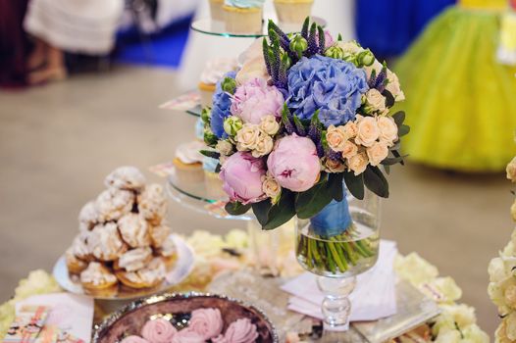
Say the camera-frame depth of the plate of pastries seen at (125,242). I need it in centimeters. 167.3 centimeters or so.
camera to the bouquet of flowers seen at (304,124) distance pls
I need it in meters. That's 1.375 meters.
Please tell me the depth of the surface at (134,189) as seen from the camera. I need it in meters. Around 1.704 meters.
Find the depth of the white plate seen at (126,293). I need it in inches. Its depth is about 66.1 inches.
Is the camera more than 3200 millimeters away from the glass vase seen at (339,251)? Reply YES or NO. NO
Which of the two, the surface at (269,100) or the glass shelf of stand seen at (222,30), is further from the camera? It's the glass shelf of stand seen at (222,30).
